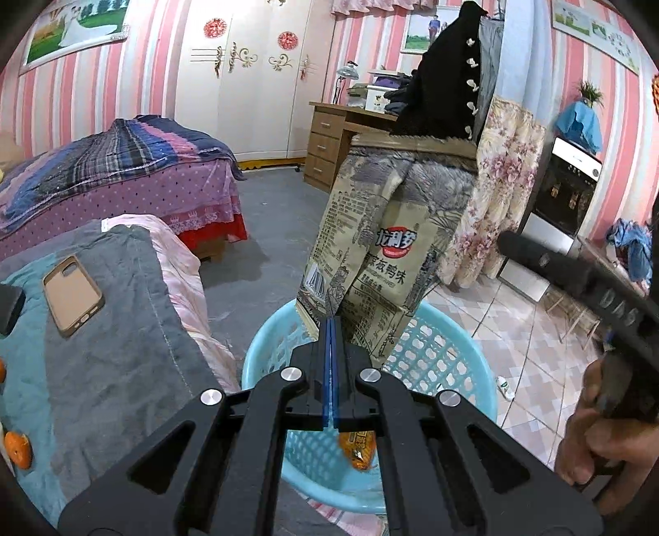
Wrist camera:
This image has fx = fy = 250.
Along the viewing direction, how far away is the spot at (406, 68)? 165.7 cm
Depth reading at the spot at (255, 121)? 207.9 cm
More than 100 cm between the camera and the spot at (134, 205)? no
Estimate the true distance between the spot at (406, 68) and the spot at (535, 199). 151.6 cm
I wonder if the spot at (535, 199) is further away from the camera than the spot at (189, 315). yes
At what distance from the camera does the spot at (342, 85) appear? 199.8 cm
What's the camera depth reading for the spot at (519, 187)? 97.1 cm
